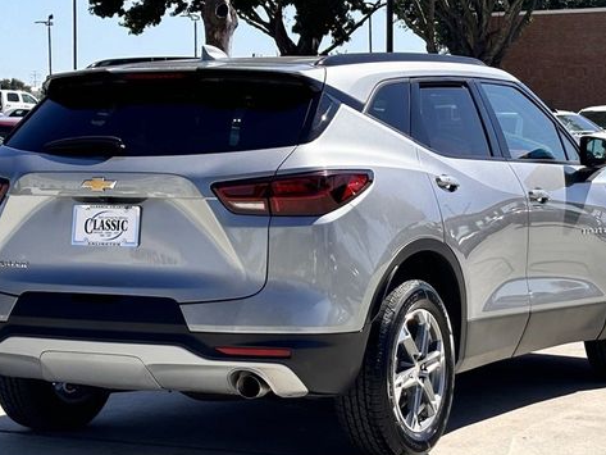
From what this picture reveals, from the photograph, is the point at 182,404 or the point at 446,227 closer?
the point at 446,227

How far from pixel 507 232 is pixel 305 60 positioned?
140 cm

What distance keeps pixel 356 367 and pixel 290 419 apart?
1.63m

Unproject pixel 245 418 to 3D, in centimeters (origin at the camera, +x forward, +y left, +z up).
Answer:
(757, 30, -100)

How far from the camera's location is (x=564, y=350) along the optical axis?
9819 millimetres

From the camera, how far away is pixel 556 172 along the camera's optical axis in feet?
25.4

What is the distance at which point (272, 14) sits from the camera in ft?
165

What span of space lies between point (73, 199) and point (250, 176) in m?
0.83

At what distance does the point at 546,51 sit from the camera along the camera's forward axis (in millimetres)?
53324

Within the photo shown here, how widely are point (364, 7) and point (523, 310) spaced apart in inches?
1729

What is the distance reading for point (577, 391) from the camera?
324 inches

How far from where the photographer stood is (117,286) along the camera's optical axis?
19.5ft

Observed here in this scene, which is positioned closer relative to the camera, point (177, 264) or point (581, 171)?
point (177, 264)

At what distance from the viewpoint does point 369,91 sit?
6.49m

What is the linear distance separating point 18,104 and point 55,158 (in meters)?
53.9

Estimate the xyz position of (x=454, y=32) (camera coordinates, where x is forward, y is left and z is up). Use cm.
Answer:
(4468, -467, 602)

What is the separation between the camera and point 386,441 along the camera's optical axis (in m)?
6.16

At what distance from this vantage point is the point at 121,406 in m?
7.92

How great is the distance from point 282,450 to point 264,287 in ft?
4.07

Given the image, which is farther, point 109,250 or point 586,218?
point 586,218

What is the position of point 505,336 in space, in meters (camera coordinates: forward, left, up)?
(7.18, -1.01, -0.54)
